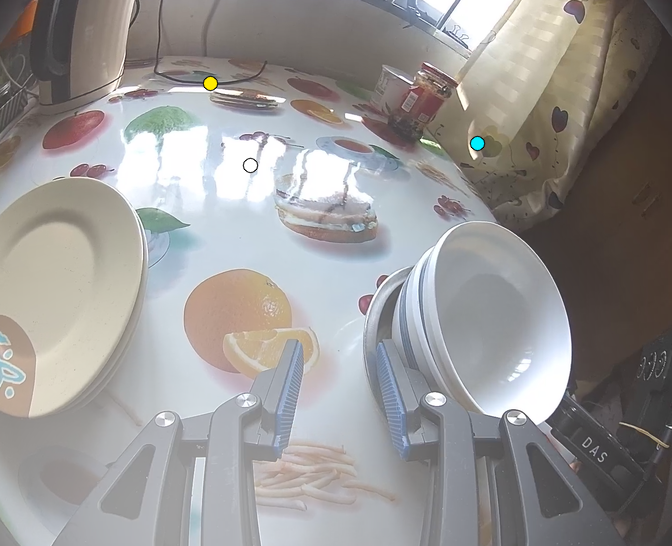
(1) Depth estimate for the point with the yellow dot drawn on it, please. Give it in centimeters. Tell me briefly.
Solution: 29.2 cm.
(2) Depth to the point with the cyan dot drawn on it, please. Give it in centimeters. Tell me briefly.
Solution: Maybe 49.5 cm.
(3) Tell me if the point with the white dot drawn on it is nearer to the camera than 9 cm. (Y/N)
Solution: N
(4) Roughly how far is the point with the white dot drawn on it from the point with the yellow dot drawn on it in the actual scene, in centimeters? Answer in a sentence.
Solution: The distance is about 21.4 cm.
